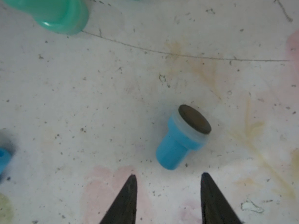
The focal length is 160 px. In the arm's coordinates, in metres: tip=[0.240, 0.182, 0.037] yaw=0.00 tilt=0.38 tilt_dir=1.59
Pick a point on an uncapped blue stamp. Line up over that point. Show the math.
Uncapped blue stamp: at (182, 138)
Spot straight below the gripper: (168, 174)
Error right in the picture ≈ 0.007 m
Error up in the picture ≈ 0.026 m
Picture right, in the arm's axes = (cos(yaw), sin(yaw)) = (cos(0.00), sin(0.00)) = (1.000, 0.000)
Picture up, in the arm's axes = (-sin(yaw), cos(yaw)) = (0.000, 1.000)
Move = error right · picture right + error up · picture up = 0.007 · (1.000, 0.000) + 0.026 · (0.000, 1.000) = (0.007, 0.026) m
Goal = tip + move = (0.240, 0.182) + (0.007, 0.026) = (0.247, 0.208) m
Distance to move = √(0.007² + 0.026²) = 0.027 m
Already lined up (within 0.02 m)? 0.027 ≥ 0.02, so no
